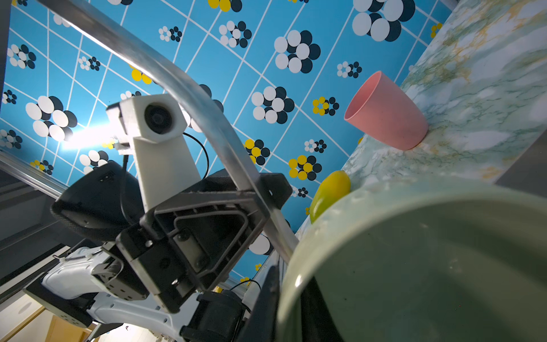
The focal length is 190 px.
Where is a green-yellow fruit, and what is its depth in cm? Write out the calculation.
Location: (335, 187)
Edge pixels: (309, 208), (348, 176)
Span in pixels = sqrt((348 - 309)**2 + (208 - 176)**2) = 50 px
True span ~ 9.9 cm
Depth = focal length * true span / span in pixels = 190 * 9.9 / 50 = 37.6 cm
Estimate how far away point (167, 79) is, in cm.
10.4
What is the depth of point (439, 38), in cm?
40.2
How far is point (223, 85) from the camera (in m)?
0.54
